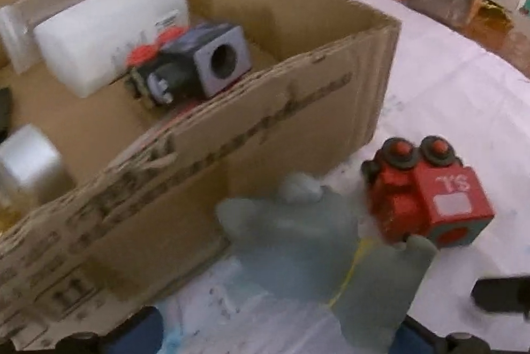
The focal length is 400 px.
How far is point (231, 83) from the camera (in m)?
0.192
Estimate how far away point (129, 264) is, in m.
0.126
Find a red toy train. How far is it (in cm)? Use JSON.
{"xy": [430, 196], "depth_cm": 16.3}
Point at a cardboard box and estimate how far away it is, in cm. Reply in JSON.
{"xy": [224, 158], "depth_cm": 12.7}
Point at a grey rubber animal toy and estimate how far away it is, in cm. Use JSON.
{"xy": [321, 245], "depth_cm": 13.0}
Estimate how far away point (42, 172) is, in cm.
13.4
